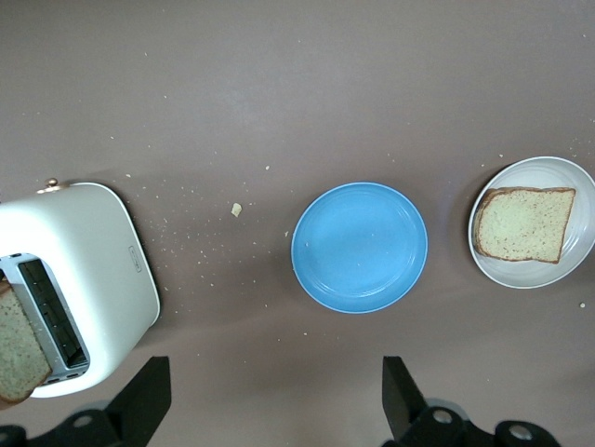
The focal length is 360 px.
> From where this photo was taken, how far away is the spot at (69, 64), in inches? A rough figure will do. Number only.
18
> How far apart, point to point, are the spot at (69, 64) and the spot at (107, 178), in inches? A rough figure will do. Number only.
6
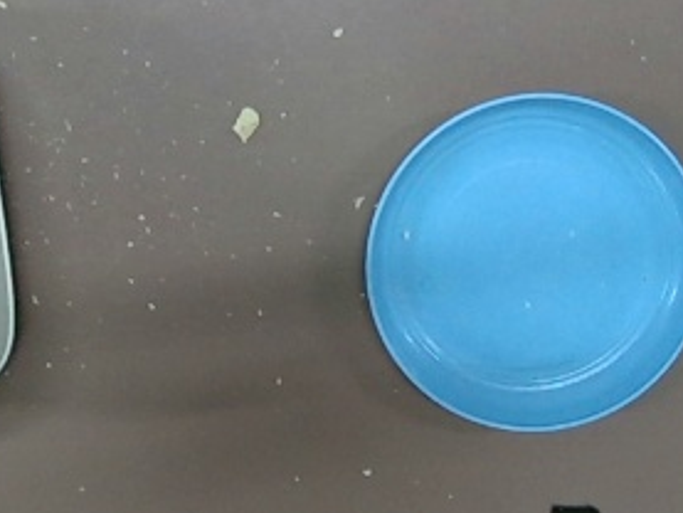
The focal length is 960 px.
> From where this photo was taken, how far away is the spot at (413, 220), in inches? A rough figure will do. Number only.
22
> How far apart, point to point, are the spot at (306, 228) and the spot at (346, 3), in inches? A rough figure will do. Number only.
5
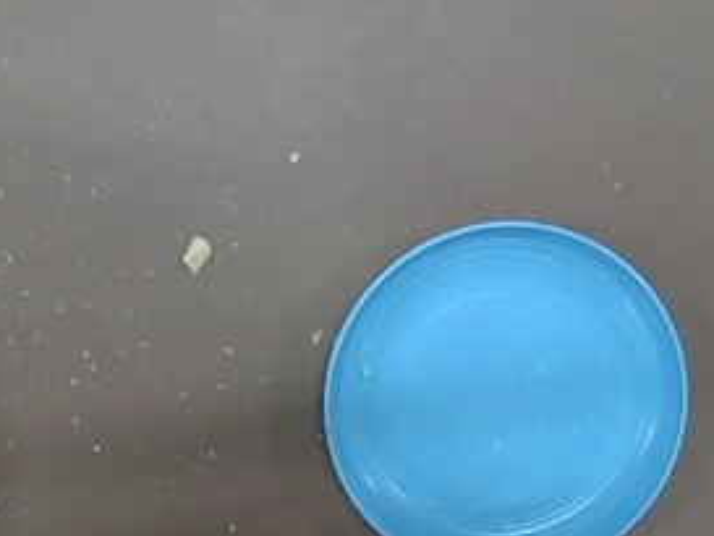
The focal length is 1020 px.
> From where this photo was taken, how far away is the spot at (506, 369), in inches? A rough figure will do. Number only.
22
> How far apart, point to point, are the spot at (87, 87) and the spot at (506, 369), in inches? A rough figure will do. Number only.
11
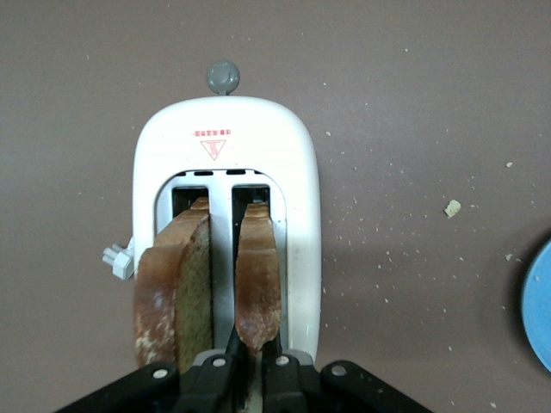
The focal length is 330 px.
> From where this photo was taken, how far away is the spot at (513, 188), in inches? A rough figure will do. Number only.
14
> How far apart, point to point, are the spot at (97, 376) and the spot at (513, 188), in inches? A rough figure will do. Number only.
21
